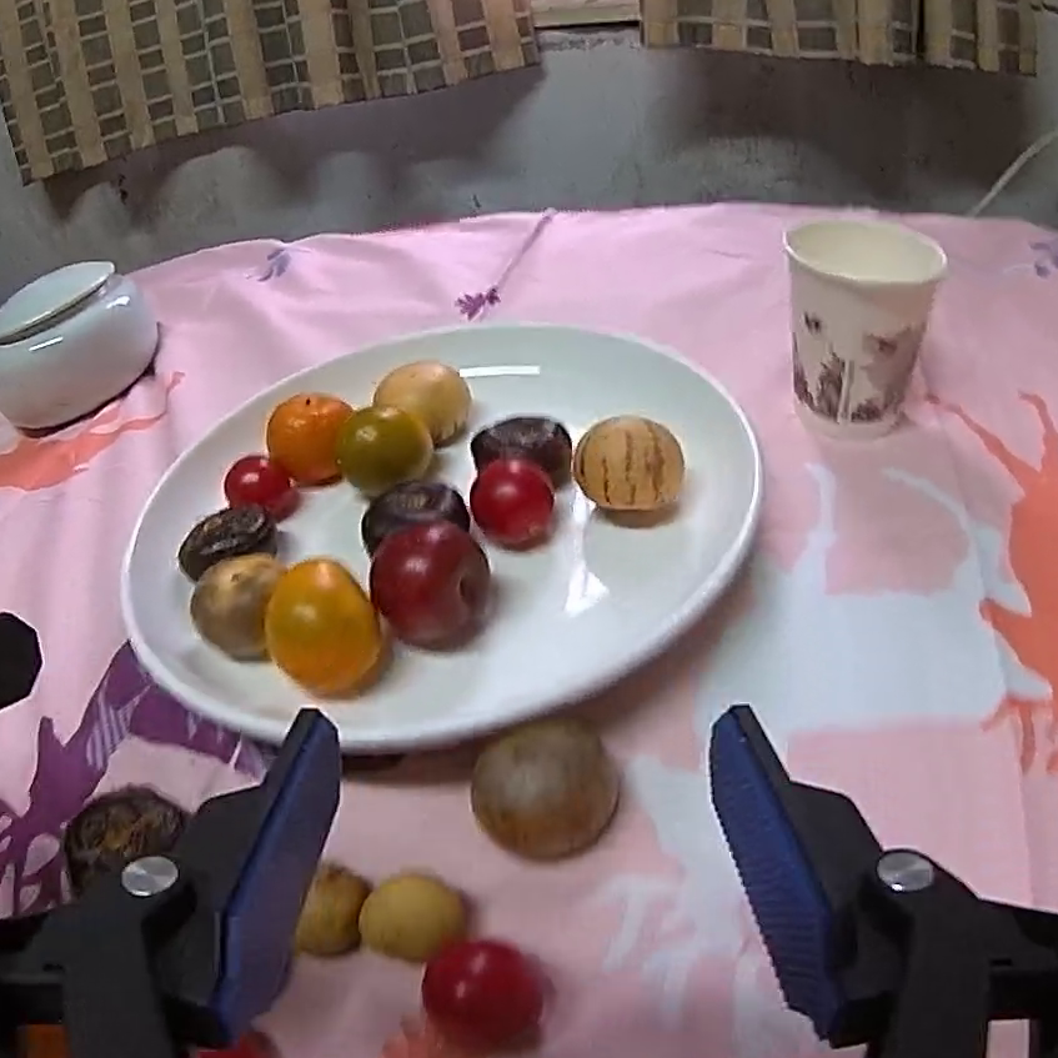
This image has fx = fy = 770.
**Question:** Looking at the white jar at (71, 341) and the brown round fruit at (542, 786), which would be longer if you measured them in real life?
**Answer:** The white jar.

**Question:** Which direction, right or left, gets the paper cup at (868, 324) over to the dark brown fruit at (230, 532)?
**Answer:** Left.

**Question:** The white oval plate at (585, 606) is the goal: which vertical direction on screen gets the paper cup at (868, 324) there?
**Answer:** Down.

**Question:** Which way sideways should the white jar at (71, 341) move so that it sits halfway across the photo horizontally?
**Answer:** Right.

